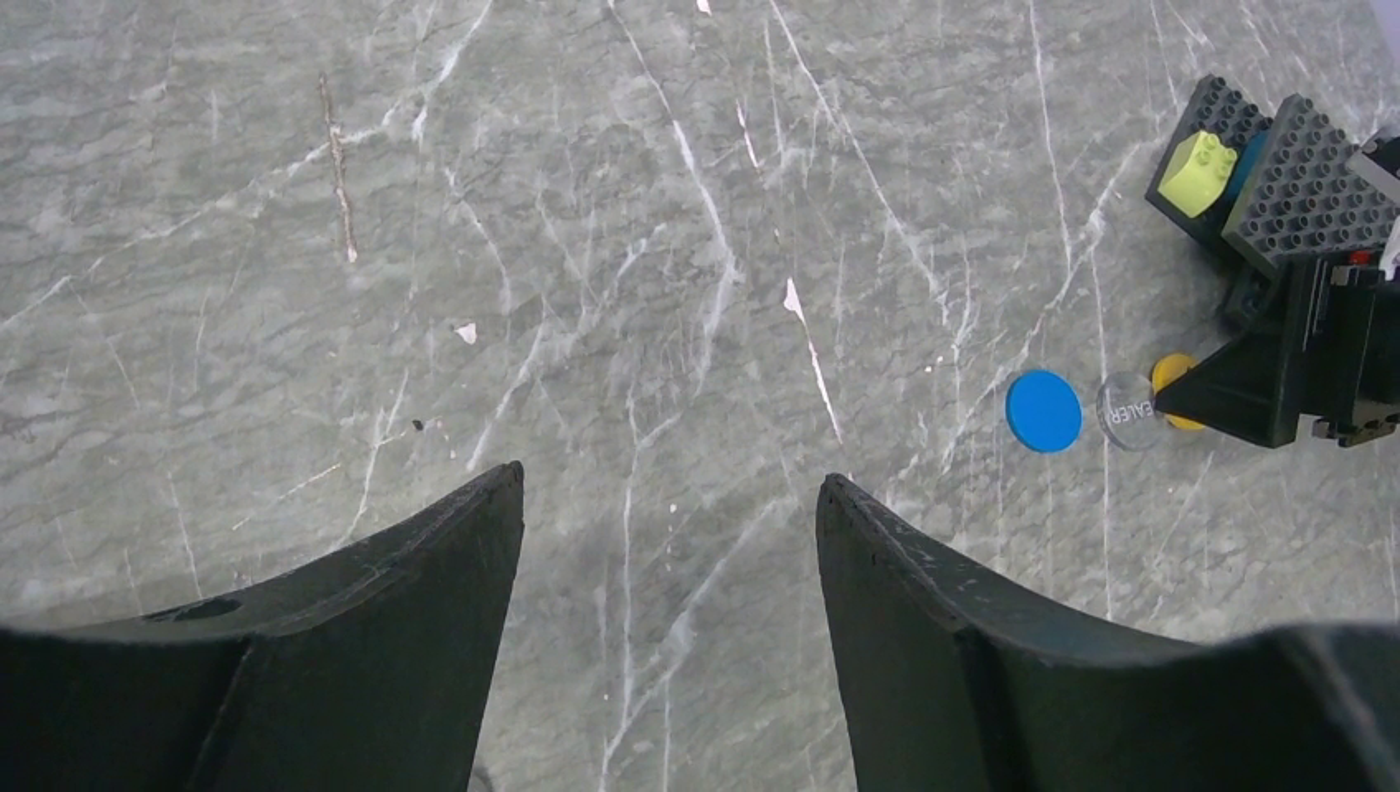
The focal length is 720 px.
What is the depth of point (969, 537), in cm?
40.3
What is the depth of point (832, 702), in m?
0.364
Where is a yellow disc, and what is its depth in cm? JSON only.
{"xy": [1174, 363], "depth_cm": 46.0}
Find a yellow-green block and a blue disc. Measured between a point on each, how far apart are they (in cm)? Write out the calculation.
Yellow-green block: at (1202, 157), depth ≈ 46.9 cm
Blue disc: at (1042, 403), depth ≈ 42.9 cm
Offset in the image plane ≈ 20.8 cm
Depth offset = 46.9 - 42.9 = 4.0 cm
Distance = sqrt(offset in the image plane^2 + depth offset^2) = sqrt(20.8^2 + 4.0^2) = 21.2 cm
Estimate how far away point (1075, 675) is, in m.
0.047
